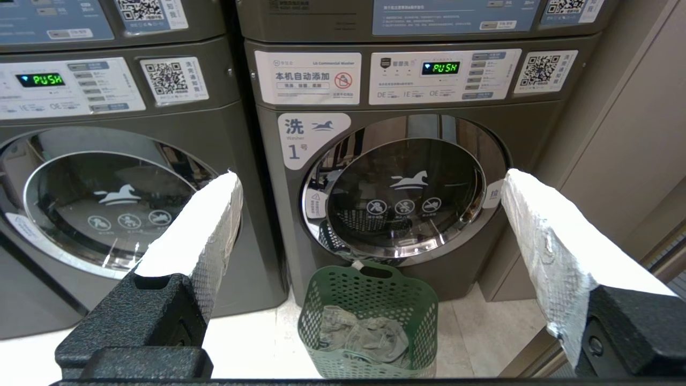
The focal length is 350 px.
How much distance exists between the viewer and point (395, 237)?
1016mm

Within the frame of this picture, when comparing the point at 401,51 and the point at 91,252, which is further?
the point at 91,252

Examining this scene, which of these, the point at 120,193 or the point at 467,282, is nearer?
the point at 120,193

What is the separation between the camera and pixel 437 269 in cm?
113.7

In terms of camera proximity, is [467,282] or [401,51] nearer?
[401,51]

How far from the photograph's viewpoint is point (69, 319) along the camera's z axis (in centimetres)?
122.4

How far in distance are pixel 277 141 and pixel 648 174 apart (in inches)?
37.73

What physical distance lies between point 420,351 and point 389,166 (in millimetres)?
615

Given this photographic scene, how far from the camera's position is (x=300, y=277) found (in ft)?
3.79

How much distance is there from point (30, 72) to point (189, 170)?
1.047ft

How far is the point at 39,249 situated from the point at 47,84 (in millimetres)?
541

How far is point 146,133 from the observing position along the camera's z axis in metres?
0.72

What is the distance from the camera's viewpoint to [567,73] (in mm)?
694

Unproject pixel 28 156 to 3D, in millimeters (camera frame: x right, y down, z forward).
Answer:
(-659, -75, 725)

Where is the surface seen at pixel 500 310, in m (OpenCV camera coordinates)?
(0.600, 0.451, 1.330)

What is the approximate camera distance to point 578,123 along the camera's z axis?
0.80 m

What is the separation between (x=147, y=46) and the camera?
23.69 inches
